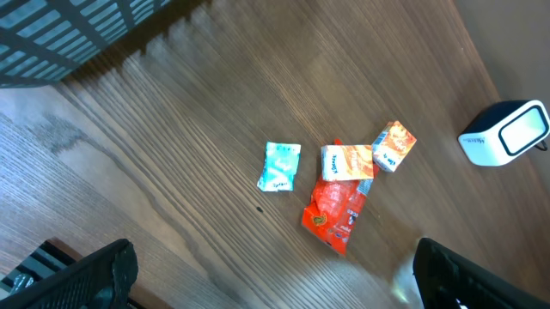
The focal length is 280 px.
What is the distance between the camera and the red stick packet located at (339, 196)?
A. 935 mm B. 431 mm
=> B
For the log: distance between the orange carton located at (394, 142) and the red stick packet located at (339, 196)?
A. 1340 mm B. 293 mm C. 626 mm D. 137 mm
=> D
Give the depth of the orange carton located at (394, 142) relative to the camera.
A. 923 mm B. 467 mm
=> B
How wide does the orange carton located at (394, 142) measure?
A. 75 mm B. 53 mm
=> A
